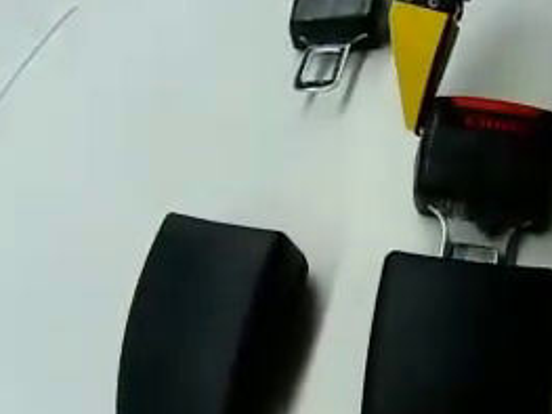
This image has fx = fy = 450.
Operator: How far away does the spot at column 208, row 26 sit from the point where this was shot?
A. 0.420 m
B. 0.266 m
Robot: B
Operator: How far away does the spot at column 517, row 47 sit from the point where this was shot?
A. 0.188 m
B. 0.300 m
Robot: A
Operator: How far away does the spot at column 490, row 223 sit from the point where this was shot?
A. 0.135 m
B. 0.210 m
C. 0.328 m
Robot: A
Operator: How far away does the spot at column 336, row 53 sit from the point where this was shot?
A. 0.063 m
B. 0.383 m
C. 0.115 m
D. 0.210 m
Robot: D
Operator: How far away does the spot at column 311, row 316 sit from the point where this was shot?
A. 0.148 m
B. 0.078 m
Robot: A
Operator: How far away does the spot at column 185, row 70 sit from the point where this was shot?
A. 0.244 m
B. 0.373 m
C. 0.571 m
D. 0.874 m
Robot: A
